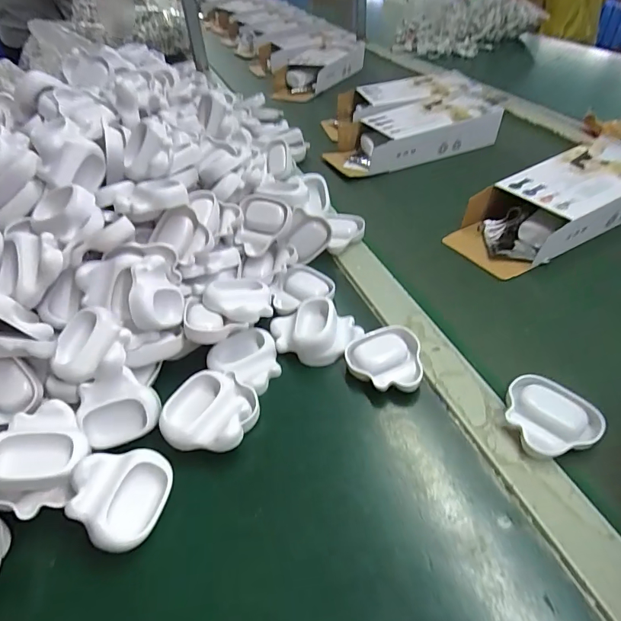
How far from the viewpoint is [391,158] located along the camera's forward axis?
0.59 meters

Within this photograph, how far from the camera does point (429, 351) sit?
37.1cm

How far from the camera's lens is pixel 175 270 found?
387mm

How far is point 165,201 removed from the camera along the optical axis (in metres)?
0.38

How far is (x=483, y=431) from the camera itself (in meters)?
0.31

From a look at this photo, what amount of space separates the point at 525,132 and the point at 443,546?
0.64 meters

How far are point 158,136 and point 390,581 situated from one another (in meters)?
0.41

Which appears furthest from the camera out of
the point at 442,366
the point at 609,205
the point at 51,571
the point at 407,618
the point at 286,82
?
the point at 286,82

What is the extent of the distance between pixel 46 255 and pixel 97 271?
1.57 inches

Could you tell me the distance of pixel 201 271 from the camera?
1.298ft

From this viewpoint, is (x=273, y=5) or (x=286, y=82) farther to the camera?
(x=273, y=5)

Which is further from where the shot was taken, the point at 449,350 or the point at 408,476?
the point at 449,350

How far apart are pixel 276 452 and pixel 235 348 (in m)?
0.10

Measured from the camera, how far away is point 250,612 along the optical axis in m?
0.25

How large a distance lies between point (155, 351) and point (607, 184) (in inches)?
18.73

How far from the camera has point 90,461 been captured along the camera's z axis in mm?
278

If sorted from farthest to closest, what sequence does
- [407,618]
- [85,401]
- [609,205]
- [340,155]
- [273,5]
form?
1. [273,5]
2. [340,155]
3. [609,205]
4. [85,401]
5. [407,618]

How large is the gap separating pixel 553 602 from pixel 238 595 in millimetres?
182

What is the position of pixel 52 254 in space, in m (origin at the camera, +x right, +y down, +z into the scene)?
(-0.199, -0.043, 0.325)

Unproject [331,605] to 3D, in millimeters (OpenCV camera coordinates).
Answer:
(12, 174, 248)

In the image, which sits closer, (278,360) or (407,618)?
(407,618)

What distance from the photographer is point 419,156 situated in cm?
60.8

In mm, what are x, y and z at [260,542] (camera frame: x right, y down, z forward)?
(-33, 152, 275)
